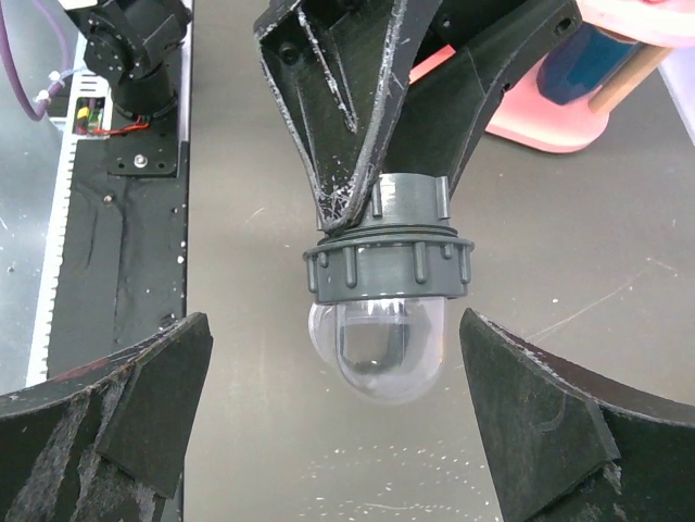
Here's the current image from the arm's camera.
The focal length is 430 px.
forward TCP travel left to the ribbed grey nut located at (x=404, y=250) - 1.6 cm
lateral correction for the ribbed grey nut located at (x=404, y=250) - Right
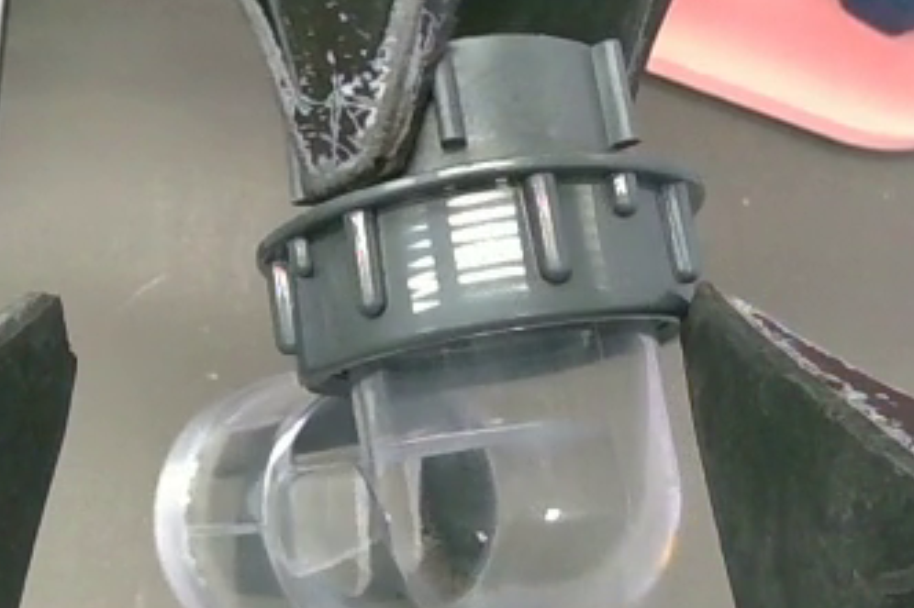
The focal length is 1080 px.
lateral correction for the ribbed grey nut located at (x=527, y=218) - Right
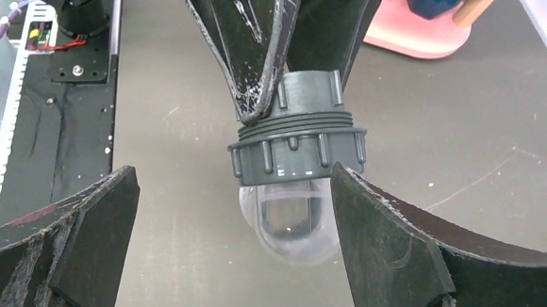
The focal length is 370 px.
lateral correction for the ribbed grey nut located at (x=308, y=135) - Right
